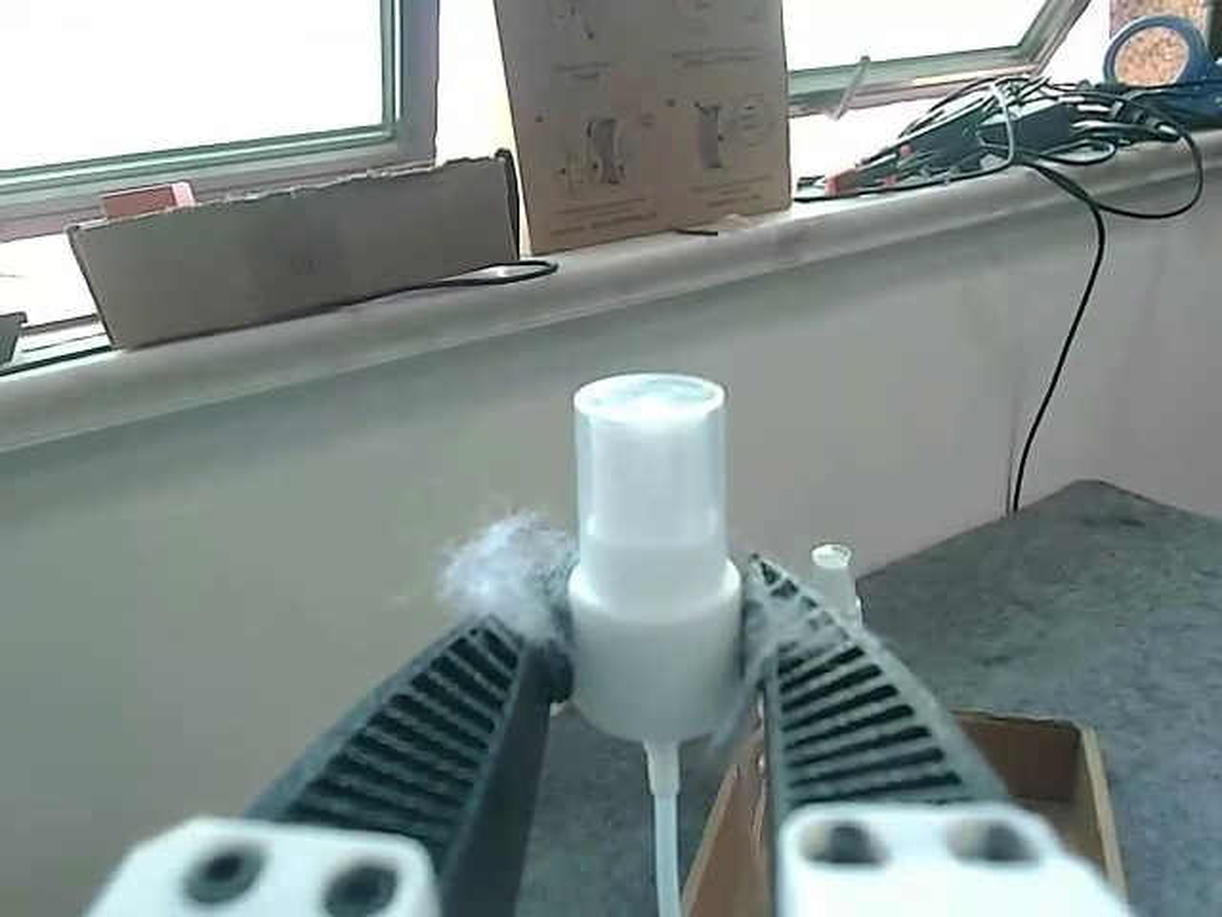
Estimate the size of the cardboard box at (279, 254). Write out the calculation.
Real size ≈ 17.3 cm
Edges: (91, 288), (516, 212)
Size in pixels = √((516 − 91)² + (288 − 212)²) = 432 px
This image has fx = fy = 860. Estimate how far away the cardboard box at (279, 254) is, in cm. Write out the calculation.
Depth = focal length × real size ÷ size in pixels = 860 × 17.3 ÷ 432 = 34.4 cm
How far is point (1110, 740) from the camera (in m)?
0.436
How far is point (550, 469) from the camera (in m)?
0.479
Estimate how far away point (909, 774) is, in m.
0.088
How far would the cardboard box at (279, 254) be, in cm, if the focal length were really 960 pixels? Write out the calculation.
Depth = focal length × real size ÷ size in pixels = 960 × 17.3 ÷ 432 = 38.4 cm
